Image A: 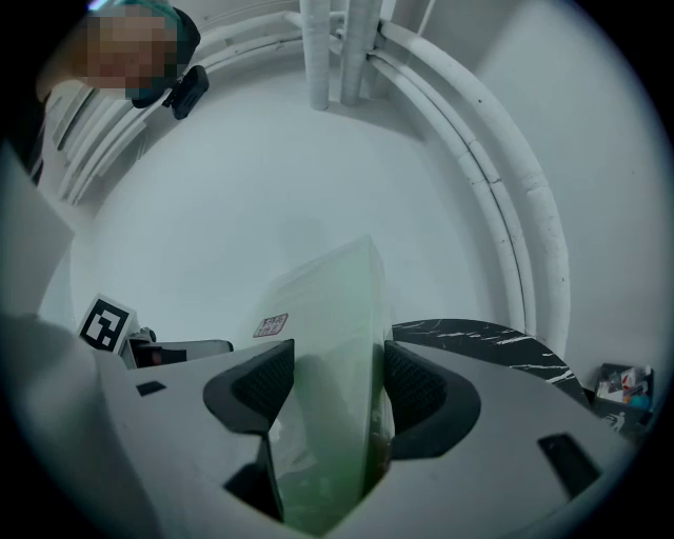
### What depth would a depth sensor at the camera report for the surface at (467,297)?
~676 mm

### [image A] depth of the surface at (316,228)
~669 mm

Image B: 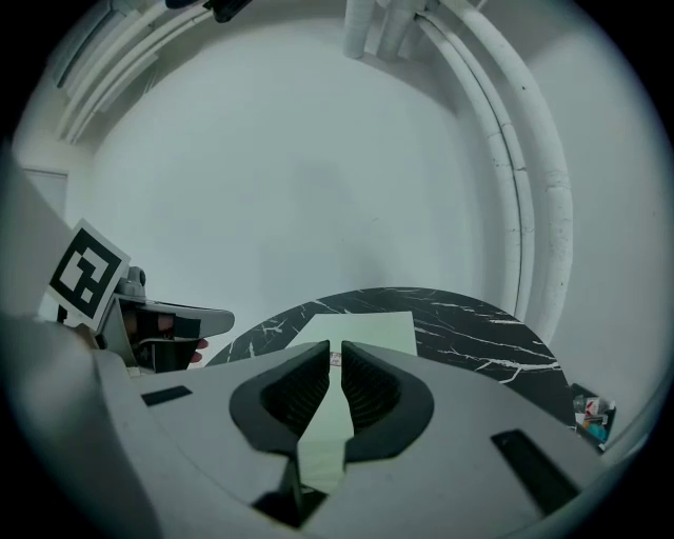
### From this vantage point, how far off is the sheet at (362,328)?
~304 mm

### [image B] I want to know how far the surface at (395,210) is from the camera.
~628 mm

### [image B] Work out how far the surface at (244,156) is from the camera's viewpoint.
~547 mm

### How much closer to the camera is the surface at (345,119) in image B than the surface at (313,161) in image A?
142 mm

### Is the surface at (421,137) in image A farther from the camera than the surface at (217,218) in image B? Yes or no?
yes

